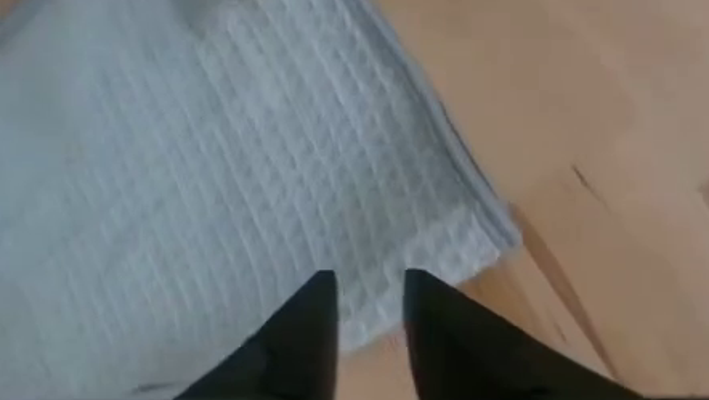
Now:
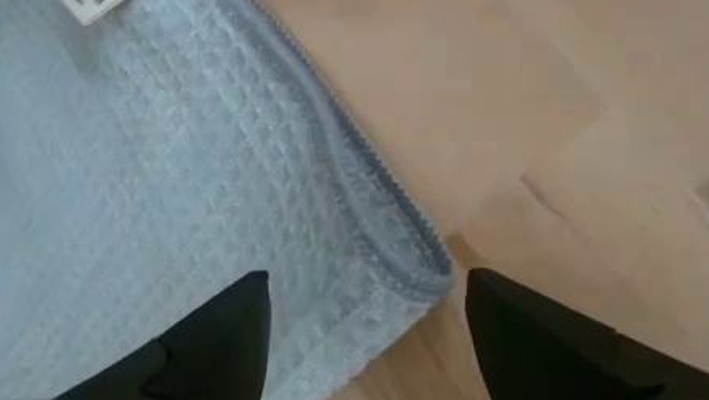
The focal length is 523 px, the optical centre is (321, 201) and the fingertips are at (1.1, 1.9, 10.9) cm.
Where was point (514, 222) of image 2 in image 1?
[563, 200]
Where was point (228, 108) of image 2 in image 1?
[329, 80]
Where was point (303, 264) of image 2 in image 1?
[395, 210]
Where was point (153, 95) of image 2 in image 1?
[250, 58]
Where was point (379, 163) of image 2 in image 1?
[457, 142]
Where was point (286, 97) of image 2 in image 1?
[391, 78]
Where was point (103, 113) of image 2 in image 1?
[190, 64]
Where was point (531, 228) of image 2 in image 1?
[577, 206]
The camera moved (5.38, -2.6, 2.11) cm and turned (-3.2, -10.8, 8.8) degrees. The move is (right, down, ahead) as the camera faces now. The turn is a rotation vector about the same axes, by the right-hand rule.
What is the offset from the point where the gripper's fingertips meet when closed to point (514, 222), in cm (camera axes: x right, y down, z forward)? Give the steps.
Same point in image 1: (563, 200)
Lens distortion: small
Without the rotation = (563, 200) rotated by (3.2, 10.8, -8.8) degrees = (691, 119)
Disparity in x = 691 - 514 = 177 px
Pixels from centre = 691 - 321 = 370 px
Depth = (focal length * move right - pixels from centre * move ahead) / disparity = (523 * 5.38 - 370 * 2.11) / 177 = (2813.74 - 780.7) / 177 = 2033.04 / 177 = 11.5 cm
Right of the camera = (x - centre x) * depth / focal length = (514 - 321) * 11.5 / 523 = 4.2 cm
Down from the camera = (y - centre y) * depth / focal length = (222 - 201) * 11.5 / 523 = 0.5 cm
Offset = (right, down, depth) - fingertips = (4.2, 0.5, 11.5) - (1.1, 1.9, 10.9) = (3.1, -1.4, 0.6) cm
Between the fingers? maybe
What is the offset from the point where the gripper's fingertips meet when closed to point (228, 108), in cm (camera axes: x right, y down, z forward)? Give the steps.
Same point in image 1: (329, 80)
Lens distortion: small
Without the rotation = (329, 80) rotated by (3.2, 10.8, -8.8) degrees = (408, 39)
Disparity in x = 408 - 228 = 180 px
Pixels from centre = 408 - 321 = 87 px
Depth = (focal length * move right - pixels from centre * move ahead) / disparity = (523 * 5.38 - 87 * 2.11) / 180 = (2813.74 - 183.57) / 180 = 2630.17 / 180 = 14.6 cm
Right of the camera = (x - centre x) * depth / focal length = (228 - 321) * 14.6 / 523 = -2.6 cm
Down from the camera = (y - centre y) * depth / focal length = (108 - 201) * 14.6 / 523 = -2.6 cm
Offset = (right, down, depth) - fingertips = (-2.6, -2.6, 14.6) - (1.1, 1.9, 10.9) = (-3.7, -4.5, 3.7) cm
Between the fingers? no
